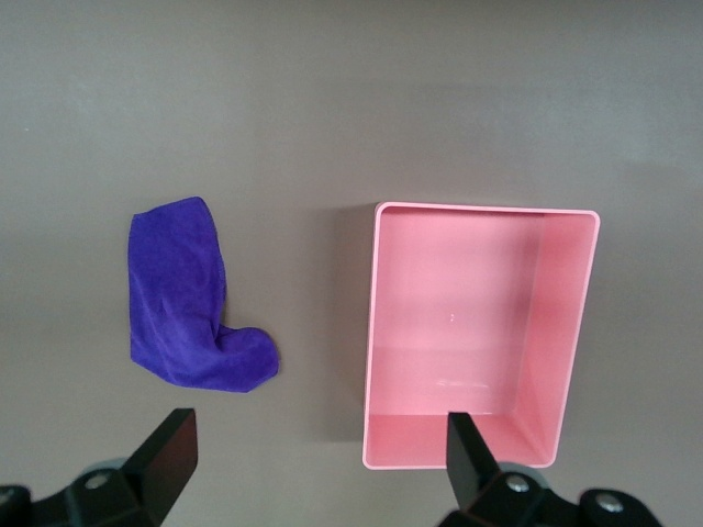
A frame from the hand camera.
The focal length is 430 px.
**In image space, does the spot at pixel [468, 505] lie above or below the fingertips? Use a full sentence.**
The spot at pixel [468, 505] appears below the fingertips in the image.

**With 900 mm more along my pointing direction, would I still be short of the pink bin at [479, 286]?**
No.

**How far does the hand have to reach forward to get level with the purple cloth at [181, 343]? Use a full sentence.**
The along-axis distance from the fingertips to the purple cloth works out to 360 mm.

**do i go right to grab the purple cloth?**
No.

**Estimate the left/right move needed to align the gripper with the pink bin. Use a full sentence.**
Laterally, the pink bin lies away from the gripper tips by 180 mm to the right.

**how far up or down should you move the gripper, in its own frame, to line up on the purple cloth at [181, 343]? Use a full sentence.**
The TCP, moving up or down in the gripper's own frame to center on the purple cloth at [181, 343], needs to go 80 mm down.

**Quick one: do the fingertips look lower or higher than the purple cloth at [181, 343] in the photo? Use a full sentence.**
In the photo, the fingertips appear lower than the purple cloth at [181, 343].

